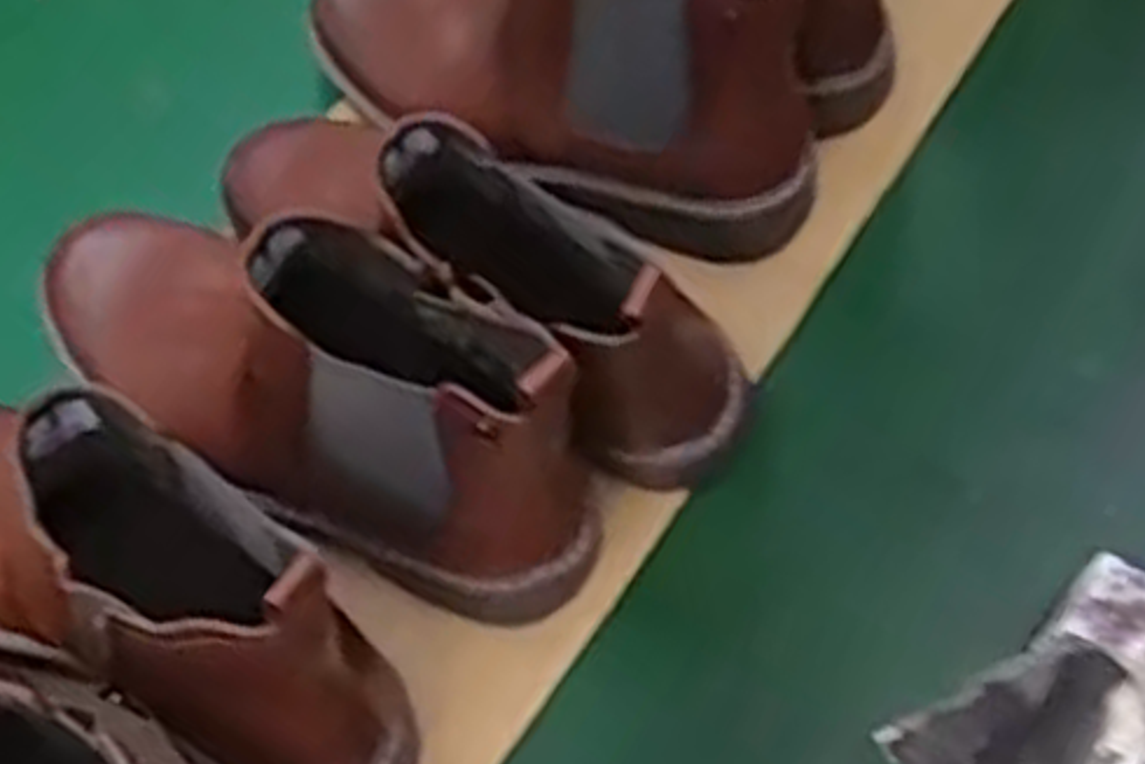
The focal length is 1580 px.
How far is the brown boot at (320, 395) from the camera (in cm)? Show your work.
Edges: (61, 235), (601, 541)
Actual span ~ 23.3 cm
Span in the image = sqrt((601 - 61)**2 + (541 - 235)**2) = 621 px
Distance = focal length * actual span / span in the image = 1580 * 23.3 / 621 = 59.3 cm
